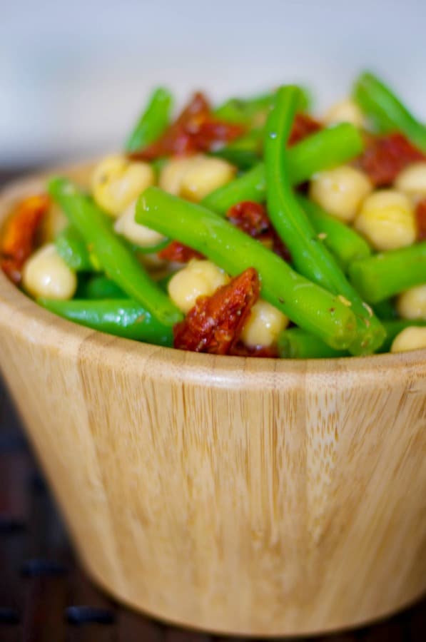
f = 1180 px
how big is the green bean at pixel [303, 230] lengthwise 2.4 inches.
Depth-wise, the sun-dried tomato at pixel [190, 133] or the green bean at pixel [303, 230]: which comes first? The green bean.
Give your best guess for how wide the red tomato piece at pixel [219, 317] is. 0.5 inches.
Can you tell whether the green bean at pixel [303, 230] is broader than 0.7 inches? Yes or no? No.
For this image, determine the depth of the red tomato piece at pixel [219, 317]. 9.8 inches.
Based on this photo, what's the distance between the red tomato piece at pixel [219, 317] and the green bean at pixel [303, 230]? 1.1 inches.
